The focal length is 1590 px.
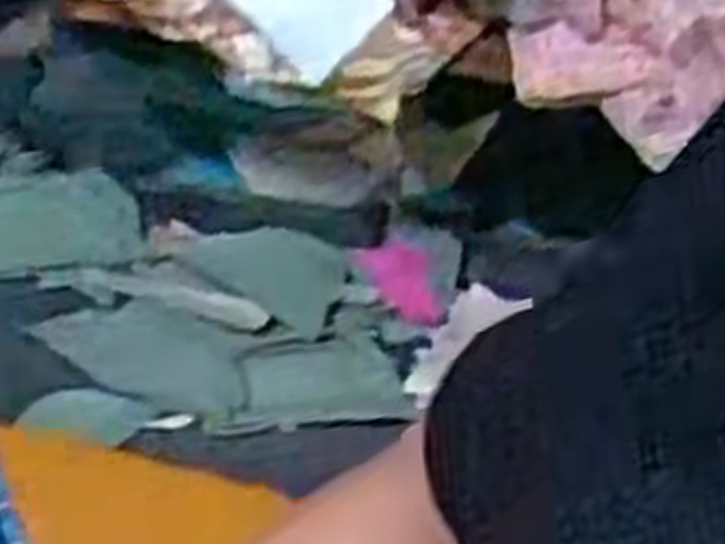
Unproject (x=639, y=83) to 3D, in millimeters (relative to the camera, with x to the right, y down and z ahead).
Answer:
(116, -79, 686)

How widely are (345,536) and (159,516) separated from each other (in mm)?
336

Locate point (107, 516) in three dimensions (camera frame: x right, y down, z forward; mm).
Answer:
(-123, 118, 757)

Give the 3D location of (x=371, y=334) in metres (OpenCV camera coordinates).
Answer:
(0.005, 0.036, 0.916)

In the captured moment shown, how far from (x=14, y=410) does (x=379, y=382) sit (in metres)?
0.208

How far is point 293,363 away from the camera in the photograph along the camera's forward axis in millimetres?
888

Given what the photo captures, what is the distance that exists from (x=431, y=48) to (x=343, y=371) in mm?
241

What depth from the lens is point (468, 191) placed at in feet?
3.326

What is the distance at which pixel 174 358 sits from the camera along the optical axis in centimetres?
88.2

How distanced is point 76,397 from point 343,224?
21.8cm

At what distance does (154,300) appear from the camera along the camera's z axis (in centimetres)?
90.5

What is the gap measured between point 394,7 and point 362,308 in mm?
251

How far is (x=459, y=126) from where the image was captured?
102.2 cm

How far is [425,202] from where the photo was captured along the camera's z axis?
1008mm

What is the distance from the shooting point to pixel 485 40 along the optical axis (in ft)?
2.432

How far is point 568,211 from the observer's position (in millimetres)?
1012

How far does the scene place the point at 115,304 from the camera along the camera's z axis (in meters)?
0.903
